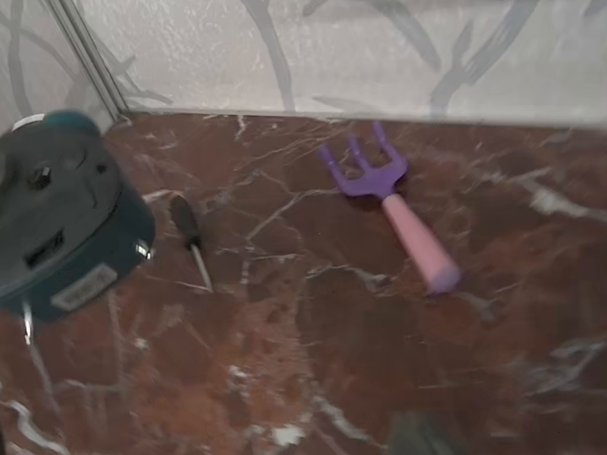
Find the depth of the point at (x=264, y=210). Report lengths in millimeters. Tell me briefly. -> The depth of the point at (x=264, y=210) is 545 millimetres.
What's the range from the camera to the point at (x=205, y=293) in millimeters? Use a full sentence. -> Looking through the camera, the point at (x=205, y=293) is about 484 millimetres away.
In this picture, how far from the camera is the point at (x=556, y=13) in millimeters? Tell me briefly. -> The depth of the point at (x=556, y=13) is 491 millimetres.
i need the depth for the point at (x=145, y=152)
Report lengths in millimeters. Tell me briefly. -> The scene depth at the point at (x=145, y=152) is 701 millimetres.
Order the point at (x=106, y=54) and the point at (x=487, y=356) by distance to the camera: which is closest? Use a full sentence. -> When the point at (x=106, y=54) and the point at (x=487, y=356) are compared by distance to the camera, the closer is the point at (x=487, y=356).
